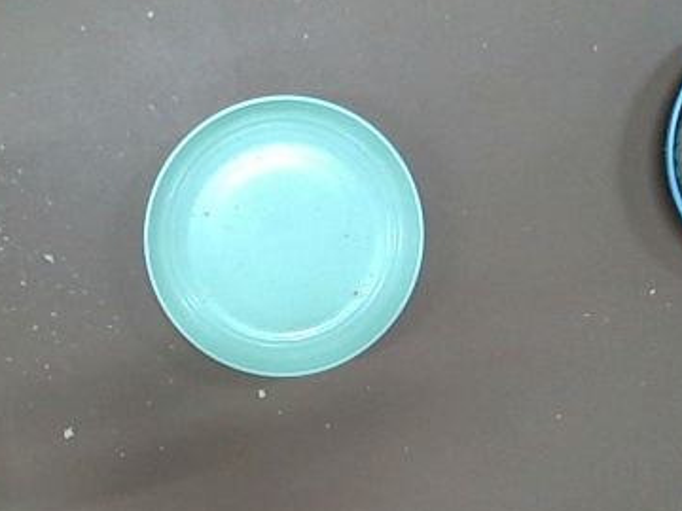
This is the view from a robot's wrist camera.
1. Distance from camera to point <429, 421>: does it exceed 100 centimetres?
Nope
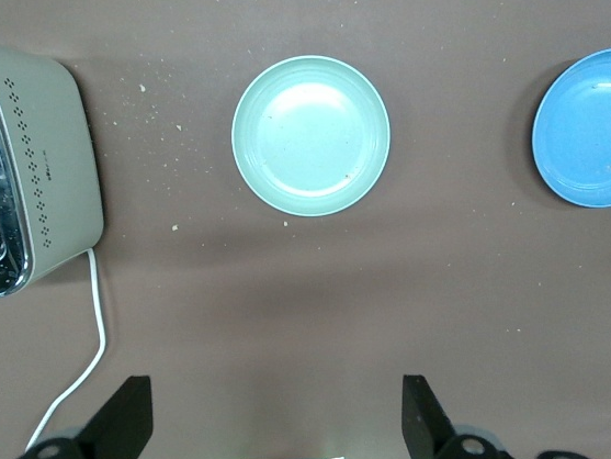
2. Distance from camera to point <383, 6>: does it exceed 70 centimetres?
Nope
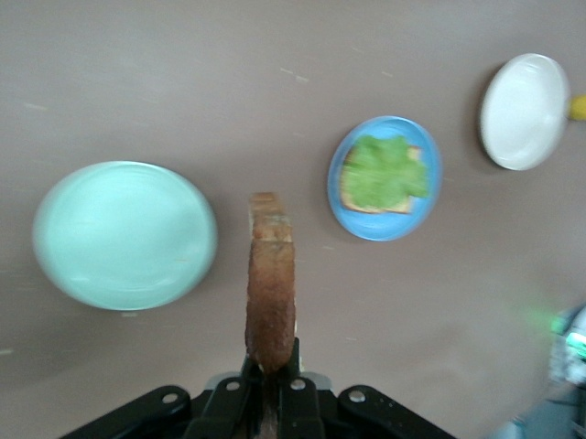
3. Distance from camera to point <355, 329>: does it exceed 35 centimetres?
Yep
